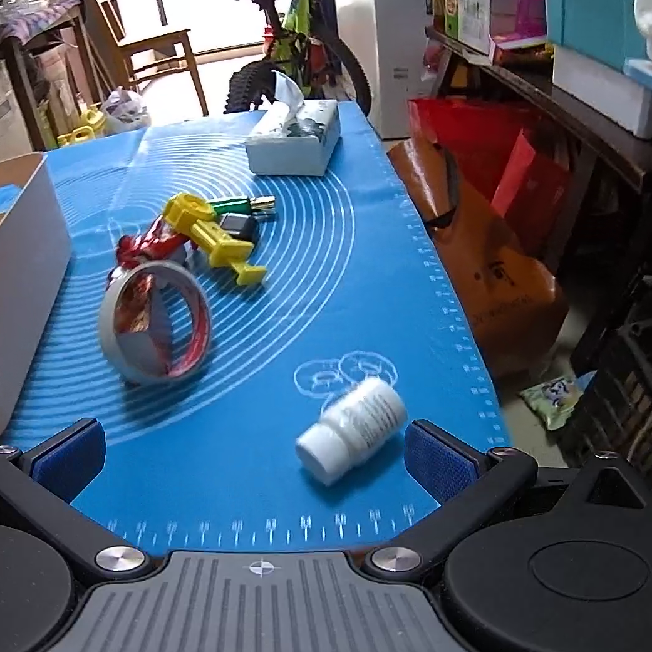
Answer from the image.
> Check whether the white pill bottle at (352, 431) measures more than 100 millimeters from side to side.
no
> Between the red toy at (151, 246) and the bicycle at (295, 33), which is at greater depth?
the bicycle
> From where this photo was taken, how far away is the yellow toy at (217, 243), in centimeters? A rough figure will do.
39 centimeters
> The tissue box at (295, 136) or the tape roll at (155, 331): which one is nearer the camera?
the tape roll
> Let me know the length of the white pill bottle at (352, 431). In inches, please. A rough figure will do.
3 inches
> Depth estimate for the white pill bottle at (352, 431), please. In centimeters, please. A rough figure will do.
25 centimeters
